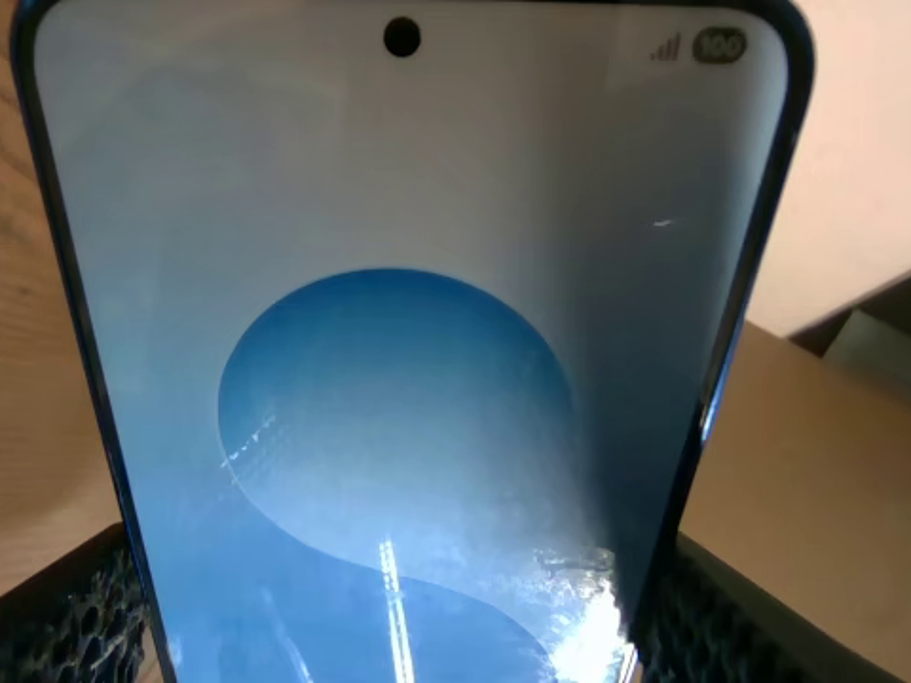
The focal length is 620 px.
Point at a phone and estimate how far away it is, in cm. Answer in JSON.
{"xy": [410, 207], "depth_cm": 6.4}
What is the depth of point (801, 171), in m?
0.52
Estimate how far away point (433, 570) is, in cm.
8.4
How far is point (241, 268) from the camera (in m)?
0.07
